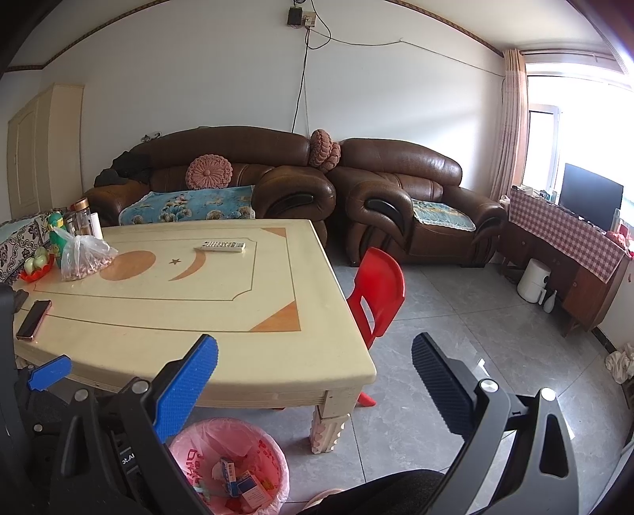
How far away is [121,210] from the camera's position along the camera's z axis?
1.25 metres

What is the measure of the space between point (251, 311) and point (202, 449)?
1.262 feet

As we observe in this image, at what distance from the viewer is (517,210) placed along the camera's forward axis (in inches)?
59.58

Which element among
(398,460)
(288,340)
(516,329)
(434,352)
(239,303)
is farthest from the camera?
(516,329)

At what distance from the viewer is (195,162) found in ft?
5.19

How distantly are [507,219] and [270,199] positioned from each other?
2026mm

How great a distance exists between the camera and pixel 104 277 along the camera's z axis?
1.728ft

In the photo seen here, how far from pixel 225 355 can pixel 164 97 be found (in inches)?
95.72

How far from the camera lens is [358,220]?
1492 millimetres

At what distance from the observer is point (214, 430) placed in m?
0.43

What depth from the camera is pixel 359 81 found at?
1.75 meters

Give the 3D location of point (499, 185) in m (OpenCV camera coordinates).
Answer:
(2.227, -0.982, 2.184)

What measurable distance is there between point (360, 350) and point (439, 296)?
1.26 meters

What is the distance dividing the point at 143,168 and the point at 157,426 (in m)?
2.20

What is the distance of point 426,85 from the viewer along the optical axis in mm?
1784

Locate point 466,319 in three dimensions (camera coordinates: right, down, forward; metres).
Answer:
(0.923, 0.312, 1.243)

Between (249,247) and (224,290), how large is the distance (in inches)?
9.61

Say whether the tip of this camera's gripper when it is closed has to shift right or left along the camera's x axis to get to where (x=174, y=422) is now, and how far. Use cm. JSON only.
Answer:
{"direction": "left", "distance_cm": 5.8}

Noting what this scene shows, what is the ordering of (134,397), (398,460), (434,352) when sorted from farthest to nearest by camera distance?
(398,460), (434,352), (134,397)

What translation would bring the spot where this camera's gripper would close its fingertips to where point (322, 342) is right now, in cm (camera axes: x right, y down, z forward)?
(1.4, 10.3, 30.6)

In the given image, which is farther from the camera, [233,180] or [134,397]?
[233,180]

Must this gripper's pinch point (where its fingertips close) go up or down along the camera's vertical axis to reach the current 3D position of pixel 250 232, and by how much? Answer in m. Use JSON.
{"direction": "up", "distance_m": 0.166}

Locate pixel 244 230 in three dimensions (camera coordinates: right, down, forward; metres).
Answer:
(-0.265, -0.142, 0.898)

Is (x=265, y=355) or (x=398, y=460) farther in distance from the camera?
(x=398, y=460)

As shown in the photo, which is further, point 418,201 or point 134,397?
point 418,201

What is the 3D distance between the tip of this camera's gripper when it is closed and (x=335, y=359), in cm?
30.3

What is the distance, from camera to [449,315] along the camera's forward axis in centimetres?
127.0
